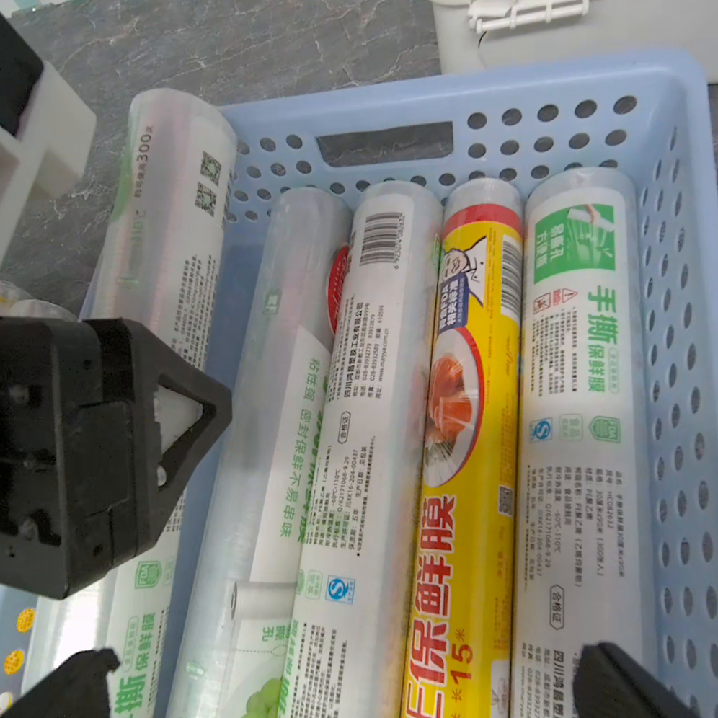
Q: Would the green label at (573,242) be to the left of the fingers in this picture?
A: no
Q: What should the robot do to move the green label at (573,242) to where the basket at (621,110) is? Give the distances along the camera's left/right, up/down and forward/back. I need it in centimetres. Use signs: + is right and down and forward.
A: (1.9, -5.1, -0.4)
